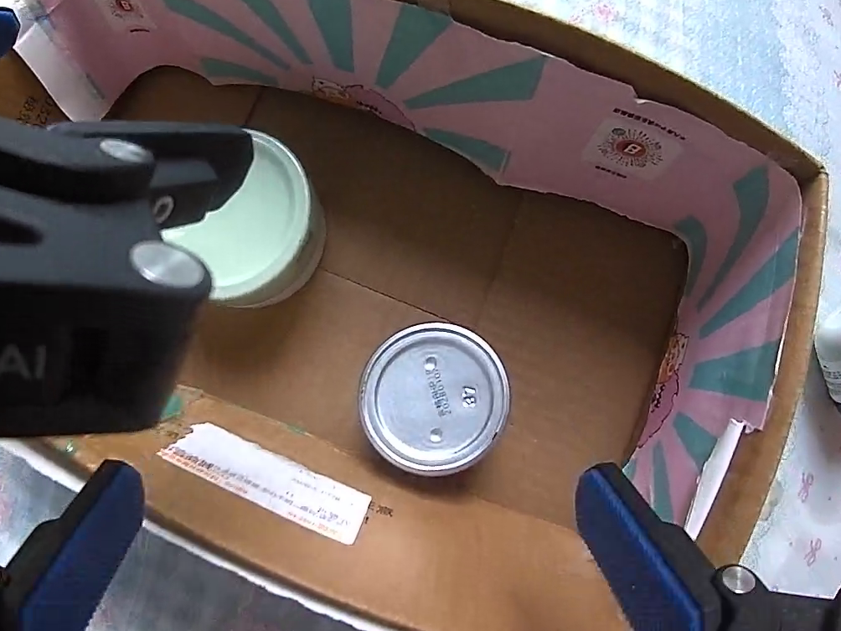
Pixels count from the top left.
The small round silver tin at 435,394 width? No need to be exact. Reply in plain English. 6 cm, roughly.
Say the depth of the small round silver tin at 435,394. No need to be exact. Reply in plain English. Looks like 18 cm.
